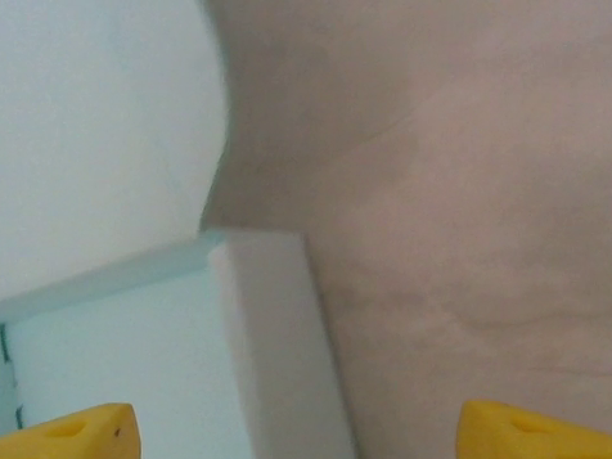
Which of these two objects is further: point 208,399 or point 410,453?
point 208,399

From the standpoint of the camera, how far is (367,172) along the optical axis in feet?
0.459

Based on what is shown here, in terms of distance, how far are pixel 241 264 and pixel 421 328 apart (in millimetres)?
53

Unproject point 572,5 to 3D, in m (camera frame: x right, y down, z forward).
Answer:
(0.061, -0.051, 0.118)

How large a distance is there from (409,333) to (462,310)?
1.6 centimetres

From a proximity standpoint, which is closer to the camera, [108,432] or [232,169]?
[108,432]

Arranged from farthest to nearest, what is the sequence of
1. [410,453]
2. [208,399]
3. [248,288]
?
[208,399] > [410,453] > [248,288]

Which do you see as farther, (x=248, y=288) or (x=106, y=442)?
(x=248, y=288)

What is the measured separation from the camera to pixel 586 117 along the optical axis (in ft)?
0.385

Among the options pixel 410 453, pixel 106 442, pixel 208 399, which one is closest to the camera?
pixel 106 442

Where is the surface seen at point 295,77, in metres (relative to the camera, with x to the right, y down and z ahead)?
(-0.003, -0.044, 0.148)

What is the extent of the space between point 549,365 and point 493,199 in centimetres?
4.2

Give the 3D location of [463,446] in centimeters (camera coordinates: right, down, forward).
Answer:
(2.8, 3.9, 9.1)

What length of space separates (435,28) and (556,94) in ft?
0.111

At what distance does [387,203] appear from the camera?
138mm

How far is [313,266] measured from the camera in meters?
0.148

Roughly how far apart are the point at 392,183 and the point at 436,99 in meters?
0.024

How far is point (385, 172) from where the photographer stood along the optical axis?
13.8 cm

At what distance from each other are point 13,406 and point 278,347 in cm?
14.9

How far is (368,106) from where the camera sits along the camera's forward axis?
139mm

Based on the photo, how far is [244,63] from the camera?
0.154 meters

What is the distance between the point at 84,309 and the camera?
7.46 inches

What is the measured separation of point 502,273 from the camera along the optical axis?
0.127 metres
